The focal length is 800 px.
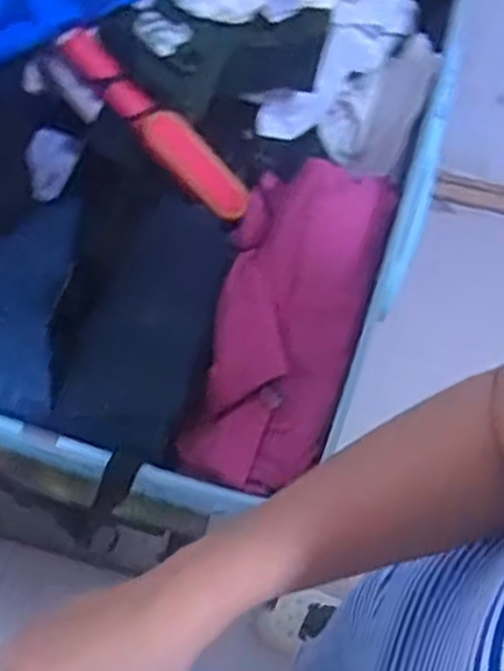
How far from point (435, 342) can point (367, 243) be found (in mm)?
1140

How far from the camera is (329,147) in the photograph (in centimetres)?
88.9

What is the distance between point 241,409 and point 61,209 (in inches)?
11.52

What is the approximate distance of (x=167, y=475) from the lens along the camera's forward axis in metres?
0.59

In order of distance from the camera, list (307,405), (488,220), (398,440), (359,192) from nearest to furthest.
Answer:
1. (398,440)
2. (307,405)
3. (359,192)
4. (488,220)

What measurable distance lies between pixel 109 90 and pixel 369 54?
28.6cm

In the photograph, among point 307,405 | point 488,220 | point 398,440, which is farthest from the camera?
point 488,220

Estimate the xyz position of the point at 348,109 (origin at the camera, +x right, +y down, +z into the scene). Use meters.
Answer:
(0.103, -0.241, 0.884)

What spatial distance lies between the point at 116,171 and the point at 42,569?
3.136 ft

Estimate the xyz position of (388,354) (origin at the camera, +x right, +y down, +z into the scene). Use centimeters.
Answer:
(30.6, 4.3, 181.9)

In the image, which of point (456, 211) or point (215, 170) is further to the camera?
point (456, 211)

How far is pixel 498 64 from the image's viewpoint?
1457 mm

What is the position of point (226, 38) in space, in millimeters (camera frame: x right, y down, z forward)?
(-25, -276, 771)

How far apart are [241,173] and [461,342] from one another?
3.691 ft

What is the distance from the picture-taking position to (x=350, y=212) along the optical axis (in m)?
0.74

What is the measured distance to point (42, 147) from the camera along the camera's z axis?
0.89 metres

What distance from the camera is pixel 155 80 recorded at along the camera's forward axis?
79.2 cm

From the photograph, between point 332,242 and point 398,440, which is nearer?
point 398,440

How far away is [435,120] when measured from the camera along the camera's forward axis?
797mm

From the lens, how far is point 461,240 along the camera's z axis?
5.800 ft

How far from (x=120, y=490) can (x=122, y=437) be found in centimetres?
5.9

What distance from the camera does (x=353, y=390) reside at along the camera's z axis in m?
1.85

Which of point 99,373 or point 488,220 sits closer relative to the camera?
point 99,373
